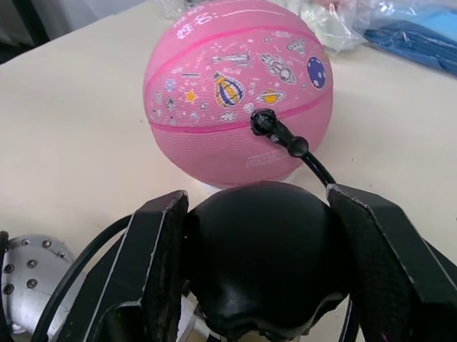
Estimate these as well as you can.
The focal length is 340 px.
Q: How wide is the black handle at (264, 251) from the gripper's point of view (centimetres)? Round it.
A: 4 centimetres
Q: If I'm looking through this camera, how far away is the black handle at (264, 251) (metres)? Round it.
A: 0.08 metres
